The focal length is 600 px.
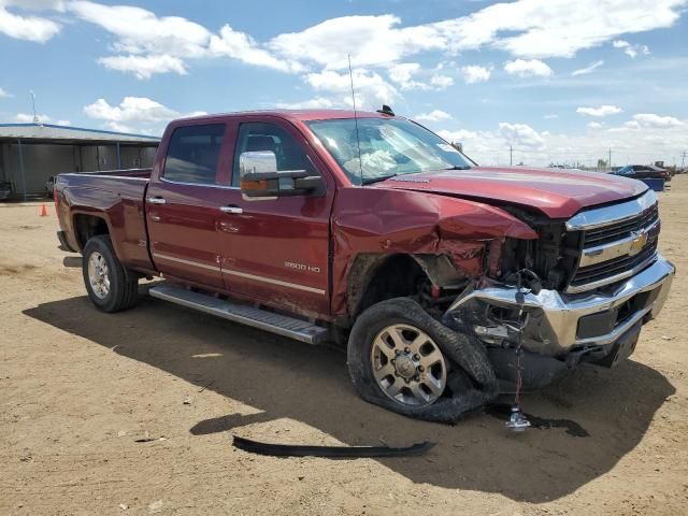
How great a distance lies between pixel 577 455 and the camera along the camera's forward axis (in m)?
3.40

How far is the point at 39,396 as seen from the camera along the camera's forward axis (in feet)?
14.4

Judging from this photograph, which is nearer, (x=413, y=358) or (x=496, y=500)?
(x=496, y=500)

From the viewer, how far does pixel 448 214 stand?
3.47m

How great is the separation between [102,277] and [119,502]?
162 inches

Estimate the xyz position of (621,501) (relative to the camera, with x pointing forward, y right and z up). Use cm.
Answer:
(296, 137, -120)

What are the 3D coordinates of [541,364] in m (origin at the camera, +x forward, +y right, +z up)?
(3.40, 1.12, -0.61)

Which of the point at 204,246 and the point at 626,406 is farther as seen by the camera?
the point at 204,246

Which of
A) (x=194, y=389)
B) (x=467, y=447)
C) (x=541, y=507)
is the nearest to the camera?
(x=541, y=507)

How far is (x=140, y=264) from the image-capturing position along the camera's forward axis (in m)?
6.09

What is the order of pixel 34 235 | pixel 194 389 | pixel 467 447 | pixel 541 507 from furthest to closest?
pixel 34 235
pixel 194 389
pixel 467 447
pixel 541 507

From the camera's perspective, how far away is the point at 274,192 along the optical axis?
13.4ft

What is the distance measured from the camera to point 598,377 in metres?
4.48

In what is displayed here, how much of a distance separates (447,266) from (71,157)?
115ft

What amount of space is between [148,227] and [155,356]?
130 centimetres

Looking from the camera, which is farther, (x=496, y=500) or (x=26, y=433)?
(x=26, y=433)

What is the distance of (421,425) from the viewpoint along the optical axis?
3744 mm

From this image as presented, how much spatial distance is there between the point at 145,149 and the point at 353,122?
35.2m

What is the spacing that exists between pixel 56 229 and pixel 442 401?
13707 millimetres

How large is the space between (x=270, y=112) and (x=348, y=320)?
1803 mm

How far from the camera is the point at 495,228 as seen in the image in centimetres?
331

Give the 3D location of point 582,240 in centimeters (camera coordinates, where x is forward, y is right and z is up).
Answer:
(338, 134, 10)

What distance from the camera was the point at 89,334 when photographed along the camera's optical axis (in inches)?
230
